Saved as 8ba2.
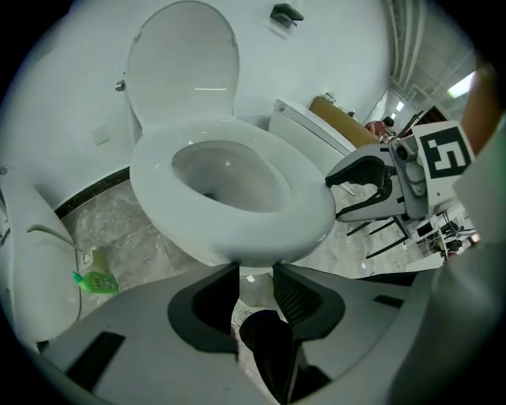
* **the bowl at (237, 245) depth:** 10 cm
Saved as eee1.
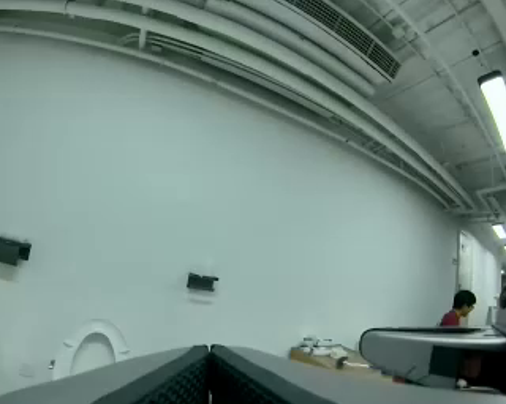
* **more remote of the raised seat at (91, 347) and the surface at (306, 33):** the surface at (306, 33)
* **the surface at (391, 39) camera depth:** 162 cm
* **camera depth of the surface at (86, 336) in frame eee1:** 80 cm
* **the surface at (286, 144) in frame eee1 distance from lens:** 196 cm
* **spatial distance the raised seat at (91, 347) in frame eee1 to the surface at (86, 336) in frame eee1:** 6 cm
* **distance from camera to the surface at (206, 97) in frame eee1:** 168 cm
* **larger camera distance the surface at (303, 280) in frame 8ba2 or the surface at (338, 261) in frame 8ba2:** the surface at (338, 261) in frame 8ba2
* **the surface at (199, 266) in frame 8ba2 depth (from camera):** 47 cm
